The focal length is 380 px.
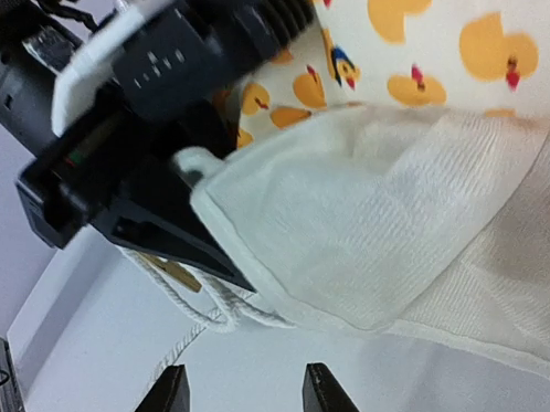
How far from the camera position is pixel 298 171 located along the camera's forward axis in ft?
0.317

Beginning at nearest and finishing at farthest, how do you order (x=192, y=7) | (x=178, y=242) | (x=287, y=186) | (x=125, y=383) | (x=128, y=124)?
1. (x=192, y=7)
2. (x=287, y=186)
3. (x=128, y=124)
4. (x=178, y=242)
5. (x=125, y=383)

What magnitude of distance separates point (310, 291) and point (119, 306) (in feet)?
0.986

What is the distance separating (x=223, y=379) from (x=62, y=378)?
22.4cm

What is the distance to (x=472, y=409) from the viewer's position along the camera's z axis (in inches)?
5.67

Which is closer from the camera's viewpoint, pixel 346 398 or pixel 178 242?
pixel 346 398

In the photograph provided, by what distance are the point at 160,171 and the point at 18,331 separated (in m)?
0.506

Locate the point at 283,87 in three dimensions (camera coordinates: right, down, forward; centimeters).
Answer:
(0.3, -3.4, 10.7)

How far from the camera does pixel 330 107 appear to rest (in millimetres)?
98

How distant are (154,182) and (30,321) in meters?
0.469

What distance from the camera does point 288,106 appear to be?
0.359ft

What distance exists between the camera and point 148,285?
0.335m

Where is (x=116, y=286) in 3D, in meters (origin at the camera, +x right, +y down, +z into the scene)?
(-0.163, 0.085, 0.365)

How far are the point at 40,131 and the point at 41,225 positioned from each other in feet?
0.130

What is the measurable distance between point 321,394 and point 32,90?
14.8cm

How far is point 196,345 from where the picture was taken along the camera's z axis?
26.2 cm

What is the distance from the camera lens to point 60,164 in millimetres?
115

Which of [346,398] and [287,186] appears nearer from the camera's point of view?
[346,398]

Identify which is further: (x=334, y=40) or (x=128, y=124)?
(x=128, y=124)

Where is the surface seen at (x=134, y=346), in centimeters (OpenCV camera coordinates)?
(-12.0, 12.3, 29.8)

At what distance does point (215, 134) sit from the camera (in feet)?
0.496

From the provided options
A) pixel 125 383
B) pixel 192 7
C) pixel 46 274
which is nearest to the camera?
pixel 192 7

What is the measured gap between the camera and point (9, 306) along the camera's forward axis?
0.479 metres
